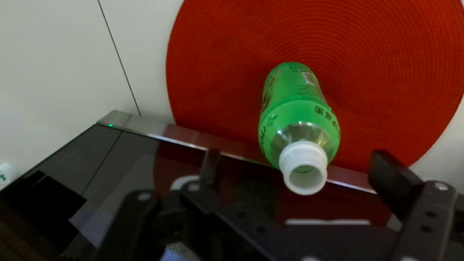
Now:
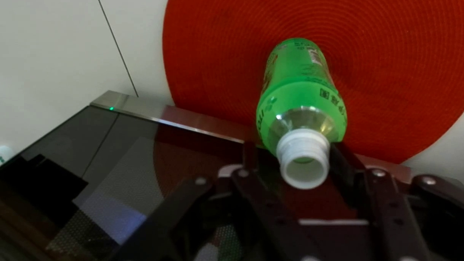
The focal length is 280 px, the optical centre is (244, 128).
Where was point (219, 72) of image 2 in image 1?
[218, 93]
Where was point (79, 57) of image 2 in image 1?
[86, 79]
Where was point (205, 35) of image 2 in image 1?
[206, 59]
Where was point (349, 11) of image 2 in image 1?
[336, 39]
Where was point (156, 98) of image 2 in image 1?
[158, 117]
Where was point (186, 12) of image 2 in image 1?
[189, 38]
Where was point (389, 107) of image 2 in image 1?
[377, 125]
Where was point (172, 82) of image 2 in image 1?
[174, 102]
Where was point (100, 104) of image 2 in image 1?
[105, 122]
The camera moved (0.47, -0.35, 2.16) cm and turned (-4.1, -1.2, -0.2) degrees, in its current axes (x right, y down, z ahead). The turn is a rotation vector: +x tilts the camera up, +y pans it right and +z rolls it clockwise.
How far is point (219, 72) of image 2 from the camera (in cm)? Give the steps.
Same point in image 1: (218, 93)
Lens distortion: small
With the camera's turn undone = (218, 93) rotated by (4.1, 1.2, 0.2) degrees = (224, 72)
Disparity in x = 224 - 219 = 5 px, too small to triangulate
Depth ≈ 35.5 cm
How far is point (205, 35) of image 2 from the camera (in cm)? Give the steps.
Same point in image 1: (206, 59)
Lens distortion: small
With the camera's turn undone = (206, 59) rotated by (4.1, 1.2, 0.2) degrees = (212, 37)
Disparity in x = 212 - 205 = 7 px, too small to triangulate
Depth ≈ 33.4 cm
